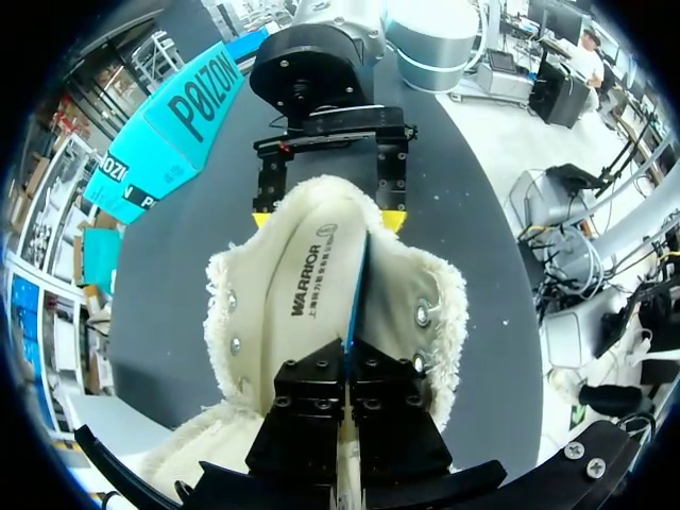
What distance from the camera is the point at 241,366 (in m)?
0.099

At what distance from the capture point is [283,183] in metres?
0.178

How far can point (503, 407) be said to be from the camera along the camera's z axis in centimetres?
12.4

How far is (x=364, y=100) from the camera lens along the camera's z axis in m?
0.134

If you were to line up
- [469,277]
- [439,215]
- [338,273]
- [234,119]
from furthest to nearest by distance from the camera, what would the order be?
[234,119] → [439,215] → [469,277] → [338,273]

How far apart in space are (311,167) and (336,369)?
0.692 ft

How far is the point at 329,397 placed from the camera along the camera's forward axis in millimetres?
70

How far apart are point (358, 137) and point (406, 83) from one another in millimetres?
236

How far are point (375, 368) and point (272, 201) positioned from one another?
14.8 cm

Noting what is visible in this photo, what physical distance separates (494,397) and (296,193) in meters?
0.231

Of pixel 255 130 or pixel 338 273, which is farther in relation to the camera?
pixel 255 130

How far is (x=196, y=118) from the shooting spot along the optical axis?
10.49 inches

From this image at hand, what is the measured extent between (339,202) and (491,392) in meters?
0.197

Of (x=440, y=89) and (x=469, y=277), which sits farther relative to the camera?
(x=440, y=89)

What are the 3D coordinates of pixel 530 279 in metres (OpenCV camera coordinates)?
(0.745, 0.074, 0.681)

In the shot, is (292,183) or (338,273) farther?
(292,183)

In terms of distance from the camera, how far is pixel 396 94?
258 millimetres

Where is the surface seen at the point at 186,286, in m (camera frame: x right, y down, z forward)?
(-0.189, 0.029, 0.217)

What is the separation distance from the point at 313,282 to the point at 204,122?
0.395 metres

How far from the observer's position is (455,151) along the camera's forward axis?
0.208 m

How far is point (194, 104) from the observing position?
0.841ft

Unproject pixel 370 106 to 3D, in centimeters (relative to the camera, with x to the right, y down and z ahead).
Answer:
(1.8, -11.5, 13.8)

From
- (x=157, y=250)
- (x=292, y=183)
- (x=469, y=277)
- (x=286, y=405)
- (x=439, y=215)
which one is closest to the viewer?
(x=286, y=405)
